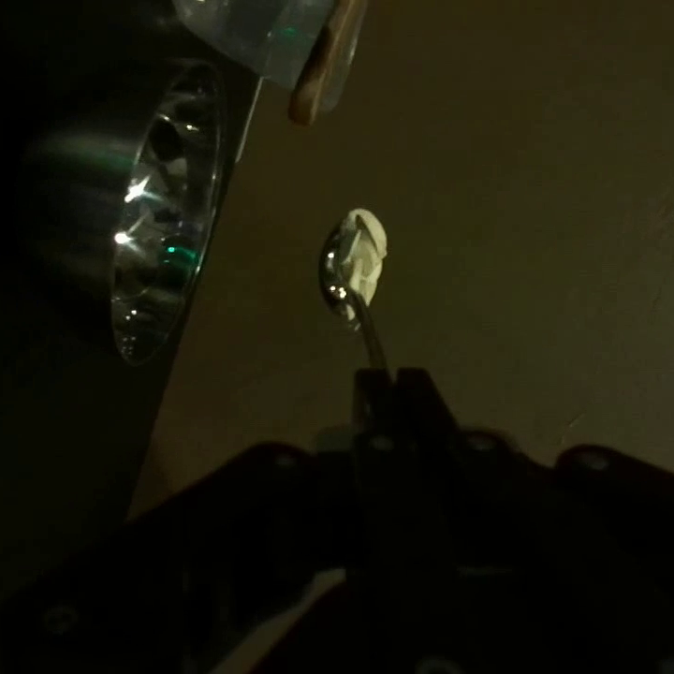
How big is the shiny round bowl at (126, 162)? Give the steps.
True span ≈ 9.7 cm
Edge pixels: (94, 337), (139, 68)
Span in the image = √((139 - 94)² + (337 - 68)²) = 273 px
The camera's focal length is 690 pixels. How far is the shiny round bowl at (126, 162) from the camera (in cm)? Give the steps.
Distance from the camera = focal length × true span / span in the image = 690 × 9.7 / 273 = 24.5 cm
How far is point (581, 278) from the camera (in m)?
0.570
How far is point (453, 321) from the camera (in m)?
0.579
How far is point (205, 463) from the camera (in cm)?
58.7
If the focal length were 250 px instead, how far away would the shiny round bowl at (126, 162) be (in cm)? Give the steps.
Distance from the camera = focal length × true span / span in the image = 250 × 9.7 / 273 = 8.9 cm
